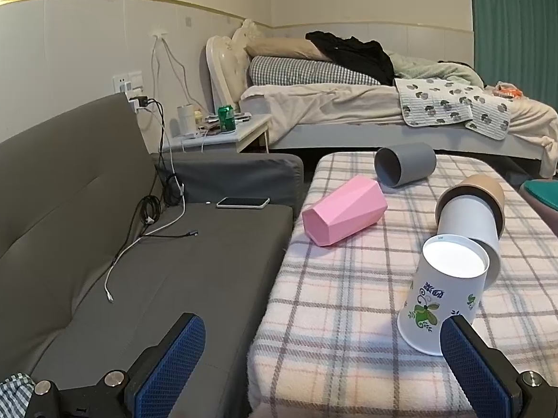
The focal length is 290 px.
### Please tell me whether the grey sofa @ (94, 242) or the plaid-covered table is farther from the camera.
The grey sofa.

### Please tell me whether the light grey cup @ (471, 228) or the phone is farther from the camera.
The phone.

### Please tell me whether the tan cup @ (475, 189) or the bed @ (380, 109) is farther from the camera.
The bed.

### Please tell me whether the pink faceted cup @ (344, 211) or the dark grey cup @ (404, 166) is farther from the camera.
The dark grey cup.

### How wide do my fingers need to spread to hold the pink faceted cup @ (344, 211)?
2.3 inches.

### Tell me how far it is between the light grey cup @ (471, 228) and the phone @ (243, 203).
30.3 inches.

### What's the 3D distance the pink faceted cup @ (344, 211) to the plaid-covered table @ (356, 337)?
5.9 inches.

